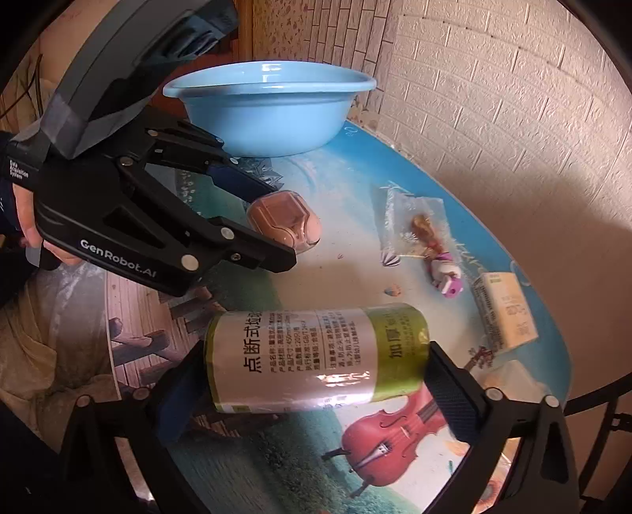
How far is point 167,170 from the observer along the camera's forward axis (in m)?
0.226

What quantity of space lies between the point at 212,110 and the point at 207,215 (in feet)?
0.330

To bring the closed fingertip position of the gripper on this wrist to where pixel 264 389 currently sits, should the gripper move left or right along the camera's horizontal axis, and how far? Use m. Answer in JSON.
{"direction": "left", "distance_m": 0.021}

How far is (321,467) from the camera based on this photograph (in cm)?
9.6

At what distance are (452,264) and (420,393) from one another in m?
0.095

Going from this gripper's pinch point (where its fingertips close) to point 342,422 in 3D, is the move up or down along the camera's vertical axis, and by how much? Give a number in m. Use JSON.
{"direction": "down", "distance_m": 0.045}

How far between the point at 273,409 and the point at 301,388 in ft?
0.055

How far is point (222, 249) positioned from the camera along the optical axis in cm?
10.3

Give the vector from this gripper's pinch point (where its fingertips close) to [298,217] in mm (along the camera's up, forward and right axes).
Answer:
(69, 15, -12)

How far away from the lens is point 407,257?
0.182m

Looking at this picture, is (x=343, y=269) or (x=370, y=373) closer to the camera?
(x=370, y=373)

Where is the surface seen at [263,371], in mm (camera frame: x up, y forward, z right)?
(-37, 83, -19)

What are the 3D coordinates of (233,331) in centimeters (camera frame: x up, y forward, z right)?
(-2.3, 9.0, -3.3)

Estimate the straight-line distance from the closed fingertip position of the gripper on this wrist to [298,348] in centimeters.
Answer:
4.3

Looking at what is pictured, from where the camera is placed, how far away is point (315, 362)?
0.086m

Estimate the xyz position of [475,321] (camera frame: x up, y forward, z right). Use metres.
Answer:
(-0.038, 0.155, 0.123)

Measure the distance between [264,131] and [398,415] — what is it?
0.816 ft

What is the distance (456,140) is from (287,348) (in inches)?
26.71

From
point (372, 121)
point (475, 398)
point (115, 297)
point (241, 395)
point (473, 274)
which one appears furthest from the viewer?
point (372, 121)

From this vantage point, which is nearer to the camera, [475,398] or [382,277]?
[475,398]

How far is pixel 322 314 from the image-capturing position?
3.98 inches

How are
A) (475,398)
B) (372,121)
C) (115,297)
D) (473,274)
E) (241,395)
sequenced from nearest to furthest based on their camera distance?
1. (475,398)
2. (241,395)
3. (115,297)
4. (473,274)
5. (372,121)

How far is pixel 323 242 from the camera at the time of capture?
18.2 cm

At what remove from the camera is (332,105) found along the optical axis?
19.6 cm

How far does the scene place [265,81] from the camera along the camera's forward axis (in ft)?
0.969

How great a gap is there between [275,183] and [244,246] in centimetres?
12.6

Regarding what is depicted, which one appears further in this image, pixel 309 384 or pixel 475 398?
pixel 309 384
